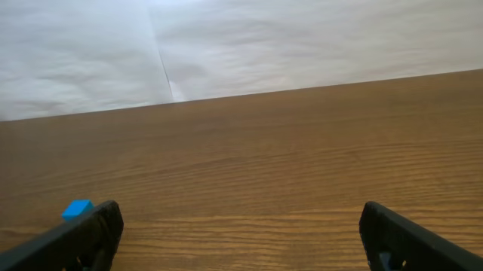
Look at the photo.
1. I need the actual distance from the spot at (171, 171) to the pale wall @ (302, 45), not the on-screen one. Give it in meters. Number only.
0.403
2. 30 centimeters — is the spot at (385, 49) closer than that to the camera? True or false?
False
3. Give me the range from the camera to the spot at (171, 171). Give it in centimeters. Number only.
41.4
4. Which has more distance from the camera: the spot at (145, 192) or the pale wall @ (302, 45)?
pale wall @ (302, 45)
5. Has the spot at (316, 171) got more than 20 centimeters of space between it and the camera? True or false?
True
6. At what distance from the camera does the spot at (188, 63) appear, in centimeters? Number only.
60.3
